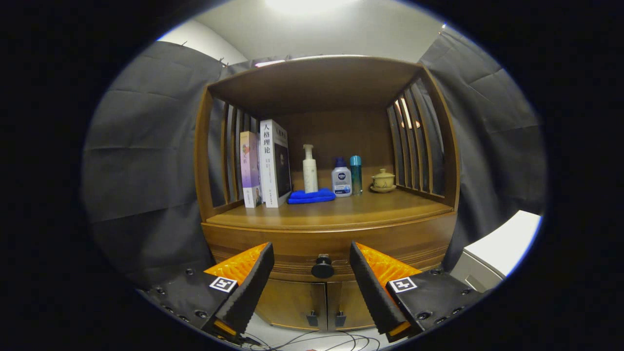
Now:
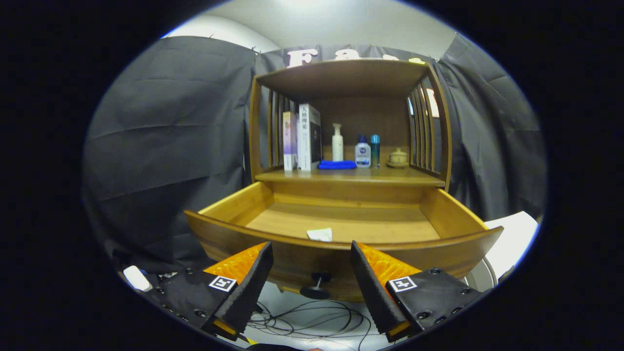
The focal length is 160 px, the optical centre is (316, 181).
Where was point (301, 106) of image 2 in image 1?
[263, 123]
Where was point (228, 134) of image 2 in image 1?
[185, 159]
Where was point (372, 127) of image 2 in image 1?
[349, 145]
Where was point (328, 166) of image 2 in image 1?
[300, 200]
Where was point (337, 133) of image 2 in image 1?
[309, 157]
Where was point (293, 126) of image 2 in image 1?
[253, 149]
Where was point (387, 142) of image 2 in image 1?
[368, 161]
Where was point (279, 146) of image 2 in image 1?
[236, 177]
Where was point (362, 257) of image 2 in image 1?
on the gripper
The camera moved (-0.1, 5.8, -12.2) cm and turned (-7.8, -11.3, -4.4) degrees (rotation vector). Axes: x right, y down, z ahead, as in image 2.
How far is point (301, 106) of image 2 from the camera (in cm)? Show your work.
Match in image 1: (263, 123)
Lens distortion: too large to triangulate
Estimated depth ~ 50.1 cm
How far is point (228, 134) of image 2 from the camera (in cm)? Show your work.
Match in image 1: (185, 159)
Lens distortion: too large to triangulate
Estimated depth ~ 87.3 cm
